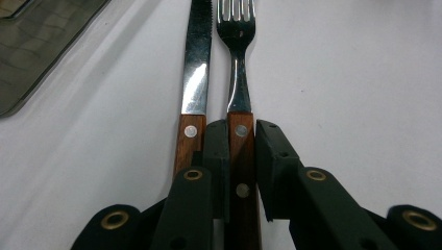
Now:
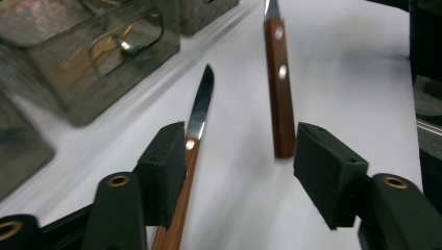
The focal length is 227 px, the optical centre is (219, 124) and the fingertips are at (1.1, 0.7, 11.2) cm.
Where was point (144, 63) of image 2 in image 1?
out of view
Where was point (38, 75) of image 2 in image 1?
out of view
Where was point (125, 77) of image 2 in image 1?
[58, 20]
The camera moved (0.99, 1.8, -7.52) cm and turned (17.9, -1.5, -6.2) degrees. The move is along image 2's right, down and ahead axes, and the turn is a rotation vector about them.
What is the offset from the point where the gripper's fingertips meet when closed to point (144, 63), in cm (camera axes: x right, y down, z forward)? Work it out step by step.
Match in image 1: out of view, so can't triangulate
Depth by eye ≈ 22.3 cm
Right of the camera ≈ -7.5 cm
Down from the camera ≈ -6.1 cm
Offset = (right, down, depth) − fingertips = (-7.5, -6.1, 22.3) − (1.1, 0.7, 11.2) = (-8.6, -6.8, 11.1) cm
Would the fingertips close on that exact spot? no
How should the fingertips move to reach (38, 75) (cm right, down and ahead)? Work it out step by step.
Match in image 1: out of view, so can't triangulate
Depth by eye ≈ 14.6 cm
Right of the camera ≈ -11.9 cm
Down from the camera ≈ -3.2 cm
Offset = (right, down, depth) − fingertips = (-11.9, -3.2, 14.6) − (1.1, 0.7, 11.2) = (-13.0, -3.9, 3.4) cm
Would the fingertips close on that exact spot? no
